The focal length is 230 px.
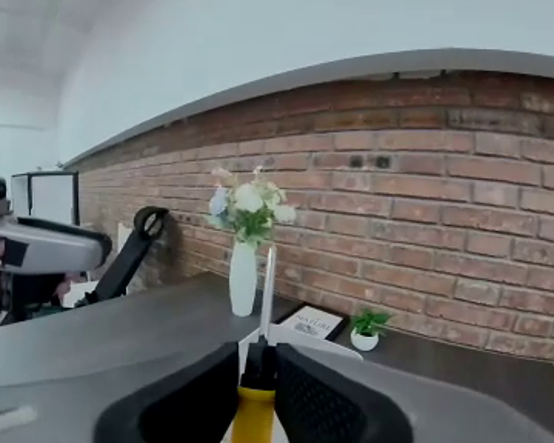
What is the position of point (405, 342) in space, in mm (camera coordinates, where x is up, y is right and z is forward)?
(-300, 330, 509)

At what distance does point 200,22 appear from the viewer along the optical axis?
2.354 feet

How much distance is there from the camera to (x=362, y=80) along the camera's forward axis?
1.893 feet

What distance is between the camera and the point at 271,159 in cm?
75.3

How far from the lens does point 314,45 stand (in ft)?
1.657

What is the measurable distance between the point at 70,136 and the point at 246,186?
9.114ft

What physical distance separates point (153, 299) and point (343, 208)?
63.9 centimetres

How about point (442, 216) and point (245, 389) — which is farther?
point (442, 216)

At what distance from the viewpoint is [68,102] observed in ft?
6.755

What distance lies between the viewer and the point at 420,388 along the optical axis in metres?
0.334

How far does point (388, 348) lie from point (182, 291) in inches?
25.47

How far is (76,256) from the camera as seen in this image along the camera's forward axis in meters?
0.131

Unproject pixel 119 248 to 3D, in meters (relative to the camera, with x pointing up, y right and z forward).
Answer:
(-0.186, -1.140, 1.457)

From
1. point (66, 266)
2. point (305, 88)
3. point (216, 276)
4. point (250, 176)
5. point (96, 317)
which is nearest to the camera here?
point (66, 266)

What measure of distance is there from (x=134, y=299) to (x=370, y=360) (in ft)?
2.238

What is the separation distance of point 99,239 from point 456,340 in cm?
74.9

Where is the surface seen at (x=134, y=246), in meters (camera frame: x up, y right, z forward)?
(-0.106, -0.616, 0.894)

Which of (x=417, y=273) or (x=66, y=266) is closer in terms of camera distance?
(x=66, y=266)

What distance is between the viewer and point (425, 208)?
0.525 m

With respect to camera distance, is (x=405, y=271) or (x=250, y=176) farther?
(x=250, y=176)

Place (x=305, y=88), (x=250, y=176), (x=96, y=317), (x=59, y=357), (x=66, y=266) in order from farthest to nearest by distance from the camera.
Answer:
(x=250, y=176)
(x=305, y=88)
(x=96, y=317)
(x=59, y=357)
(x=66, y=266)

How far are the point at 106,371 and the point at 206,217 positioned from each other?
0.690 m

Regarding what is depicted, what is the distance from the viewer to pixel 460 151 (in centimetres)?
47.0
